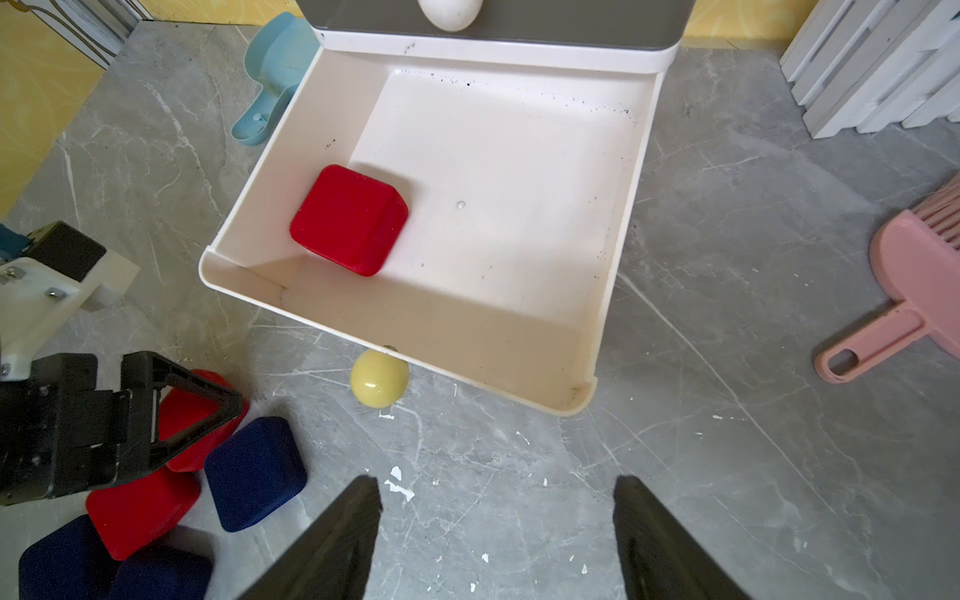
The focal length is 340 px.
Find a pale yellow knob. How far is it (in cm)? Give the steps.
Pixel: (381, 373)
Opposite edges: (351, 370), (405, 390)
Size in pixels = √((405 - 351)² + (390 - 370)²) = 58 px
Actual size ≈ 2.8 cm
Distance = focal length × actual size / size in pixels = 340 × 2.8 / 58 = 16.4 cm
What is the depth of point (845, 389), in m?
0.236
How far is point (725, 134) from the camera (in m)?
0.309
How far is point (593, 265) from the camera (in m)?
0.201
